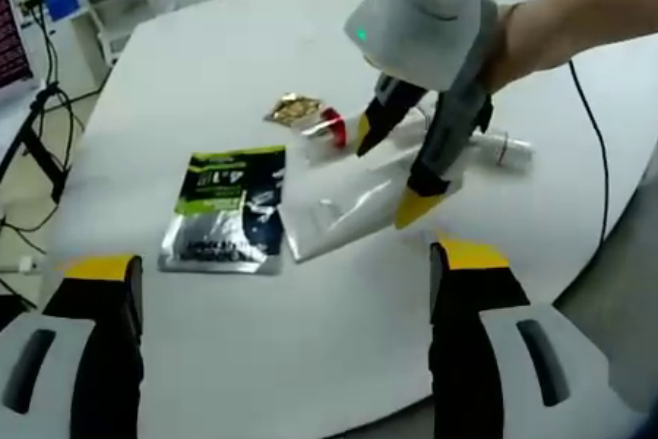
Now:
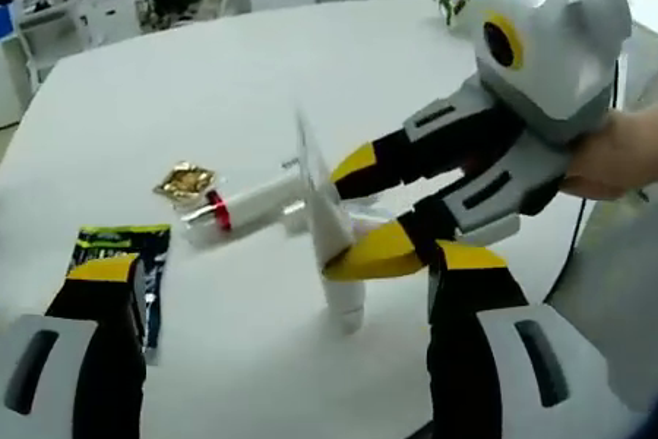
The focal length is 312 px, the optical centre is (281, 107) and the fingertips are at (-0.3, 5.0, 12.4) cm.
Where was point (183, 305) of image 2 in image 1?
[302, 214]
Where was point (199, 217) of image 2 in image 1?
[317, 132]
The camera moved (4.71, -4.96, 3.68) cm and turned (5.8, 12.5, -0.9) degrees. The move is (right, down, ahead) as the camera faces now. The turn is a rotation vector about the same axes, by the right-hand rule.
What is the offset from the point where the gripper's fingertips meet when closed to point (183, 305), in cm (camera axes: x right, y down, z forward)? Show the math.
In image 1: (302, 214)
Lens distortion: too large to triangulate
Depth ≈ 22.9 cm
Right of the camera ≈ -8.9 cm
Down from the camera ≈ 17.8 cm
From the fingertips = (right, down, depth) - fingertips = (-8.9, 17.8, 22.9) - (-0.3, 5.0, 12.4) = (-8.6, 12.8, 10.5) cm
Is that point where the fingertips would close? no
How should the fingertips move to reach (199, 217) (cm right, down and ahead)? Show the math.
In image 1: (317, 132)
Lens distortion: too large to triangulate
Depth ≈ 28.7 cm
Right of the camera ≈ -8.1 cm
Down from the camera ≈ 10.9 cm
From the fingertips = (right, down, depth) - fingertips = (-8.1, 10.9, 28.7) - (-0.3, 5.0, 12.4) = (-7.8, 5.9, 16.3) cm
Is that point where the fingertips would close? no
